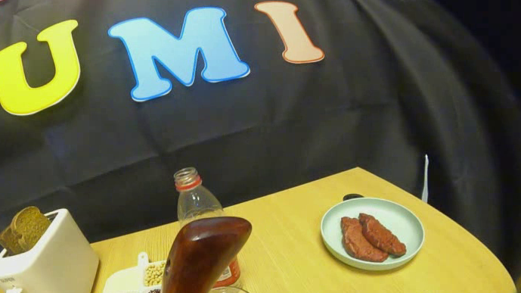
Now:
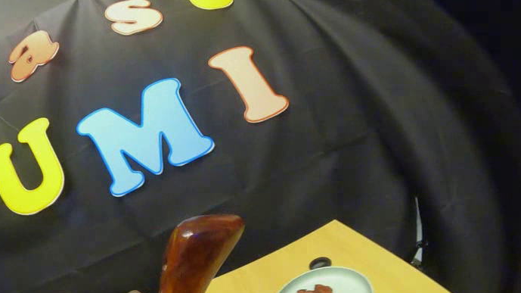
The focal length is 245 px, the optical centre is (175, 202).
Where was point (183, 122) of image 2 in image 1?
[223, 44]
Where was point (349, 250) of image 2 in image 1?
[381, 192]
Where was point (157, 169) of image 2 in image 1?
[188, 80]
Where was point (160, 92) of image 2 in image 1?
[205, 16]
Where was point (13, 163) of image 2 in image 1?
[23, 61]
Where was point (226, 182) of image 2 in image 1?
[257, 109]
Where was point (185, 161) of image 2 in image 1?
[218, 79]
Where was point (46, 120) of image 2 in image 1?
[75, 22]
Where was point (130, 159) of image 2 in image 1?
[160, 66]
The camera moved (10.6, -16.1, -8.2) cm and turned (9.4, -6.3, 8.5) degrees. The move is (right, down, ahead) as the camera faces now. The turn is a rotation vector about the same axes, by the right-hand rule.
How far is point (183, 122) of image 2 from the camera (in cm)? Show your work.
In image 1: (223, 44)
Lens distortion: too large to triangulate
Depth ≈ 66.5 cm
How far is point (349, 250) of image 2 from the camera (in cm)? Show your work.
In image 1: (381, 192)
Lens distortion: too large to triangulate
Depth ≈ 44.9 cm
